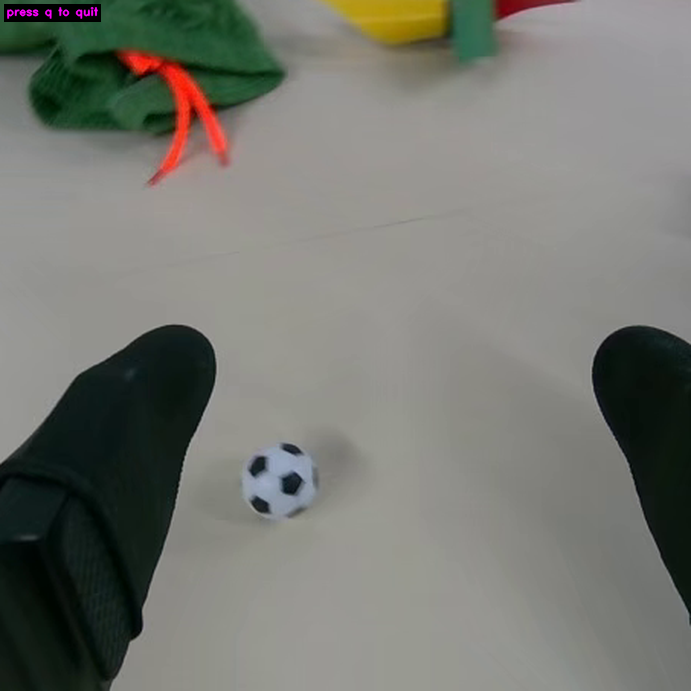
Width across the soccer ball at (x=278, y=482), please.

Looks like 23 mm.

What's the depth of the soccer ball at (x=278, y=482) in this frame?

179 mm from the camera.

